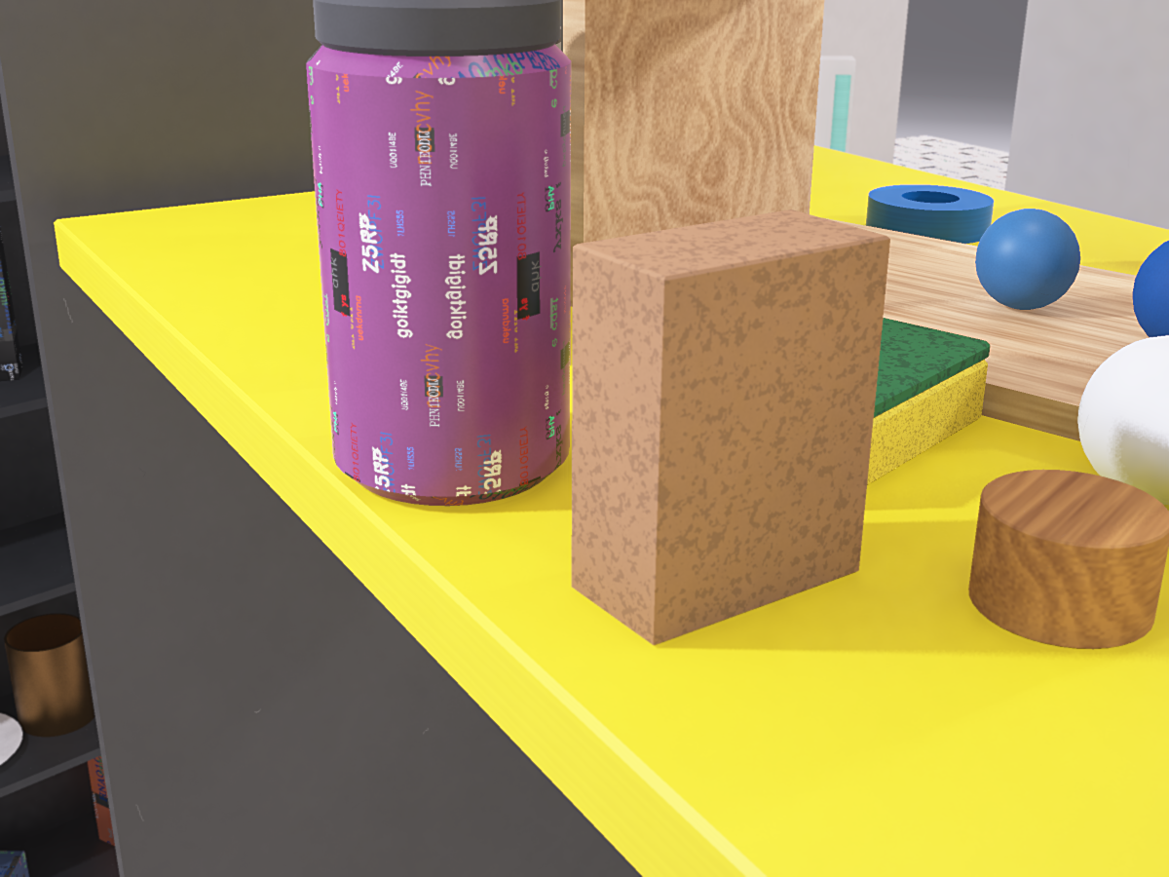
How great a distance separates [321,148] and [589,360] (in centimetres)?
11.4

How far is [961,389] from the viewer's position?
1.559 ft

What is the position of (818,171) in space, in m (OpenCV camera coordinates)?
(0.160, -0.182, 0.927)

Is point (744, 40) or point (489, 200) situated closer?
point (489, 200)

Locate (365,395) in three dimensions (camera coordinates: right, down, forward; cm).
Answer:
(-6.7, -1.3, 41.2)

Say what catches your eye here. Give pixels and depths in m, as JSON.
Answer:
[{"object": "jar", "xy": [444, 243], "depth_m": 0.387}, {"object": "box", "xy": [722, 414], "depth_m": 0.335}]

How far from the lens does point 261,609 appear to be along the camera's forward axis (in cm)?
97.8

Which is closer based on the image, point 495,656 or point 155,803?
point 495,656

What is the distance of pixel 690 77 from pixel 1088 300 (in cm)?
20.8

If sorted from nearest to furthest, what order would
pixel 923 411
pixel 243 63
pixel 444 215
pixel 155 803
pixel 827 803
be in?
1. pixel 827 803
2. pixel 444 215
3. pixel 923 411
4. pixel 243 63
5. pixel 155 803

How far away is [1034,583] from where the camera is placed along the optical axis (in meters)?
0.346

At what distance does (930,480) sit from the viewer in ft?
1.464

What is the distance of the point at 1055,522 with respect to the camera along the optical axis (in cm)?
34.9

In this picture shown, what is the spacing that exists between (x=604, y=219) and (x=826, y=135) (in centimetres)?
191.8

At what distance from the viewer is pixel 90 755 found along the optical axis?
4.998ft

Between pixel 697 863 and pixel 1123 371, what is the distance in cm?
22.0

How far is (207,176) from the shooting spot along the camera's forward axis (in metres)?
0.855

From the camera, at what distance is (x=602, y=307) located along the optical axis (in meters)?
0.334
